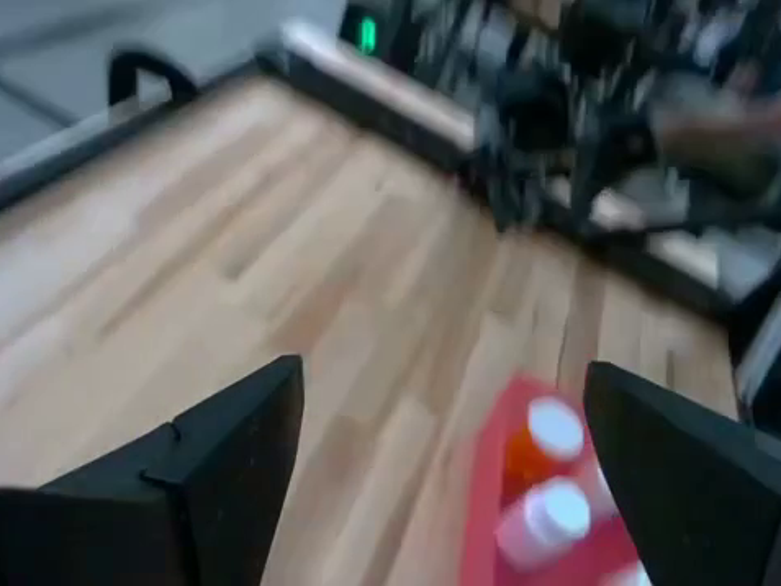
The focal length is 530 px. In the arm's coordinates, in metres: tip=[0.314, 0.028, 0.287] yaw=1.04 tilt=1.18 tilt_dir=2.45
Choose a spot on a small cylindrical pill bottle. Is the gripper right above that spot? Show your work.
Small cylindrical pill bottle: at (544, 522)
Where the gripper would land: below the picture
Gap right in the picture ~ 0.172 m
Gap up in the picture ~ 0.084 m
Picture right, in the arm's axes = (cos(yaw), sin(yaw)) = (cos(1.04), sin(1.04)) = (0.506, 0.862)
Picture up, in the arm's axes = (-sin(yaw), cos(yaw)) = (-0.862, 0.506)
Move = gap right * picture right + gap up * picture up = 0.172 * (0.506, 0.862) + 0.084 * (-0.862, 0.506) = (0.015, 0.191) m
Goal = tip + move = (0.314, 0.028) + (0.015, 0.191) = (0.329, 0.219) m
Distance to move = sqrt(0.015**2 + 0.191**2) = 0.192 m
Lined up (within 0.02 m)? 0.192 >= 0.02, so no
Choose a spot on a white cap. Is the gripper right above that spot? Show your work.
White cap: at (555, 428)
Where the gripper would land: below the picture
Gap right in the picture ~ 0.193 m
Gap up in the picture ~ 0.156 m
Picture right, in the arm's axes = (cos(yaw), sin(yaw)) = (cos(1.04), sin(1.04)) = (0.506, 0.862)
Picture up, in the arm's axes = (-sin(yaw), cos(yaw)) = (-0.862, 0.506)
Move = gap right * picture right + gap up * picture up = 0.193 * (0.506, 0.862) + 0.156 * (-0.862, 0.506) = (-0.037, 0.245) m
Goal = tip + move = (0.314, 0.028) + (-0.037, 0.245) = (0.277, 0.273) m
Distance to move = sqrt((-0.037)**2 + 0.245**2) = 0.248 m
Lined up (within 0.02 m)? 0.248 >= 0.02, so no
